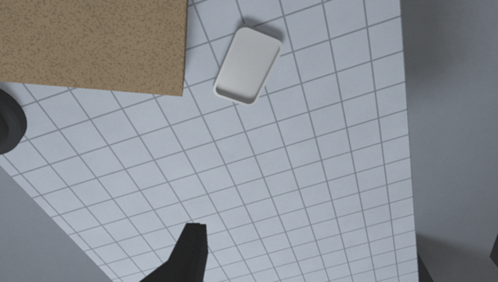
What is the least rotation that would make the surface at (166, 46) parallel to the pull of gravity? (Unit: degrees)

90 deg

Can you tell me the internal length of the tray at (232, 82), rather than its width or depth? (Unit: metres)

0.079 m

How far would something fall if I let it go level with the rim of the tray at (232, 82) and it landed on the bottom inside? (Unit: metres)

0.008 m

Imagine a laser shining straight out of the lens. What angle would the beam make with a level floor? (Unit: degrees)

53 deg

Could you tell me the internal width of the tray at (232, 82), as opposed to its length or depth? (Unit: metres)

0.048 m

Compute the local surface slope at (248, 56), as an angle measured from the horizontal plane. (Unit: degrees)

0 deg

